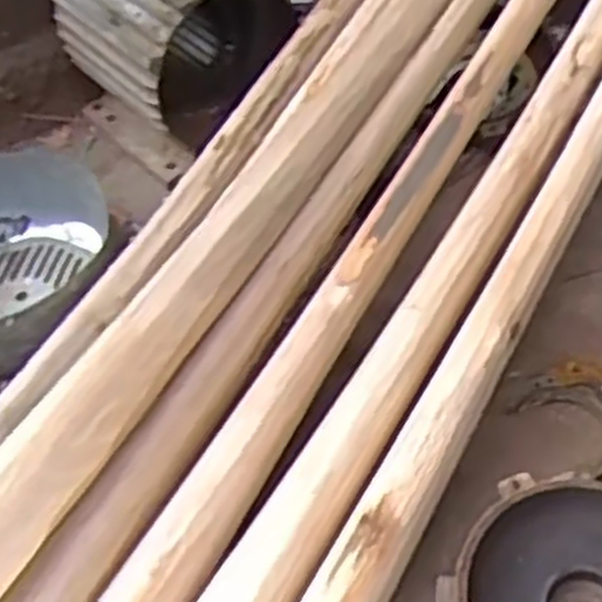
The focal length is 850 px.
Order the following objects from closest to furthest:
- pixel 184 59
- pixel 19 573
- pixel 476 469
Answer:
pixel 19 573, pixel 476 469, pixel 184 59

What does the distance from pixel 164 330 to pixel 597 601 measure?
1.004 ft

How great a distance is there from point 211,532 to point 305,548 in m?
0.06

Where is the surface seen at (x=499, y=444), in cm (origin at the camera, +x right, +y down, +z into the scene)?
(13.5, 9.7, 57.9)

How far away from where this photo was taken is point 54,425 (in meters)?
0.49

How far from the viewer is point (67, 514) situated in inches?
18.92

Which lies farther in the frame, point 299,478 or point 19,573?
point 299,478

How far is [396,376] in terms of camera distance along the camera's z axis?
538 millimetres

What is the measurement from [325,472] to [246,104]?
0.32 meters

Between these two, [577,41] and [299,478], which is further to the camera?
[577,41]

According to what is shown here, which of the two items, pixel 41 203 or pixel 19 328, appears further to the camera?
pixel 41 203

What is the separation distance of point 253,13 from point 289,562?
0.52 meters

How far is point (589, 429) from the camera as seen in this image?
58.1 centimetres

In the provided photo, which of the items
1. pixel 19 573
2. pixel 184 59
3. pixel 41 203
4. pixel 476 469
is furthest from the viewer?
pixel 184 59

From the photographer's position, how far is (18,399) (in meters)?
0.57

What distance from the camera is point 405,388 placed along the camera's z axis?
1.758ft

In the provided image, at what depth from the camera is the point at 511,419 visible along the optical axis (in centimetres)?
59.3

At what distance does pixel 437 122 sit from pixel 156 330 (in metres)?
0.26

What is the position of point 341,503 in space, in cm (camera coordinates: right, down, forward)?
(2.4, 11.7, 50.2)

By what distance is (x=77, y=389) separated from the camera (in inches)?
19.56

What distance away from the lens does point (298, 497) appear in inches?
20.03

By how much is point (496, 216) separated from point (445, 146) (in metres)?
0.07

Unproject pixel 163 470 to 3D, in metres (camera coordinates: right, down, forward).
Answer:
(-0.083, 0.102, 0.522)
